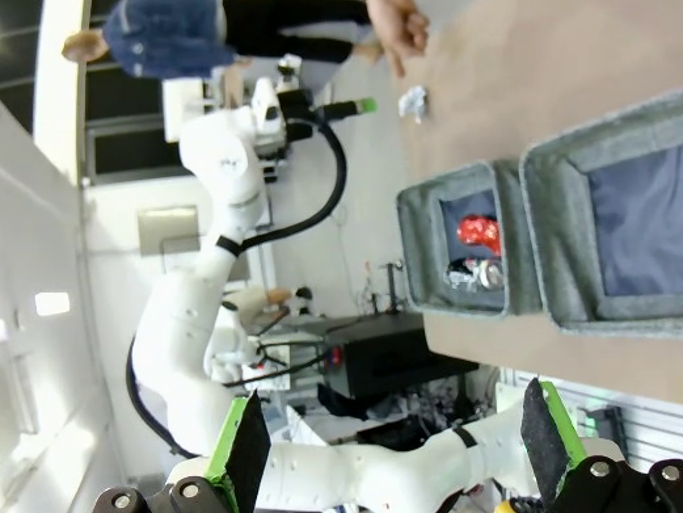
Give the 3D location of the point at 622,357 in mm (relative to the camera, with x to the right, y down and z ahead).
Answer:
(345, 123, 516)

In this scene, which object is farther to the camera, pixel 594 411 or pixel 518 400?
pixel 518 400

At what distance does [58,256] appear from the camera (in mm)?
4414

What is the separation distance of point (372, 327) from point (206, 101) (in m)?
4.575

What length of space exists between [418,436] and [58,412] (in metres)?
2.944

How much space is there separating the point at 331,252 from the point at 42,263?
2703 mm

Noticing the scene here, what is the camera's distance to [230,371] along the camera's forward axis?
164.3 centimetres

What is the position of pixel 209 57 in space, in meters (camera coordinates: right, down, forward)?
(-0.660, -0.985, 2.193)

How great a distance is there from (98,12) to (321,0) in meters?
4.773

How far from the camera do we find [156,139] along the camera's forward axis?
586.1 centimetres

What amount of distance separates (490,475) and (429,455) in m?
0.137

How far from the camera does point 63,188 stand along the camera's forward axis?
4970 millimetres

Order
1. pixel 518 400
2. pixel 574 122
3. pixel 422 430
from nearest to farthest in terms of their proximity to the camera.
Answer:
pixel 574 122 < pixel 518 400 < pixel 422 430

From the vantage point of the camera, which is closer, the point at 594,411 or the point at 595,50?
the point at 595,50

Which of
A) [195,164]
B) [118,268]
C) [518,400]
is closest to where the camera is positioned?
[195,164]

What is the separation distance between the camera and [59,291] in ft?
13.955

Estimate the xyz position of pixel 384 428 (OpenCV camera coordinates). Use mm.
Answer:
(265, 1075, 2889)

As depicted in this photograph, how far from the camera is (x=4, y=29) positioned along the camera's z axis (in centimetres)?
451.6

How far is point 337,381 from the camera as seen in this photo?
1932 mm

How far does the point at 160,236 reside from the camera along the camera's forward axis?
5896mm

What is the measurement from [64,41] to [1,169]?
1.625 meters

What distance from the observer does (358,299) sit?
12.426ft

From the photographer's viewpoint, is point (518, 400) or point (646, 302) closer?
point (646, 302)
